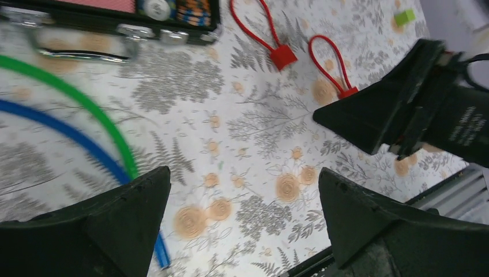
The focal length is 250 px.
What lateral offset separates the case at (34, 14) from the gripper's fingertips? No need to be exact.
The off-center distance of the case at (34, 14) from the gripper centerline is 200 mm left.

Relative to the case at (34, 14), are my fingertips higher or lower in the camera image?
The fingertips are lower in the camera image.

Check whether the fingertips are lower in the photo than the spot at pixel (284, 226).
No.

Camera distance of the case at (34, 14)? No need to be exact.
The case at (34, 14) has a depth from the camera of 236 mm.

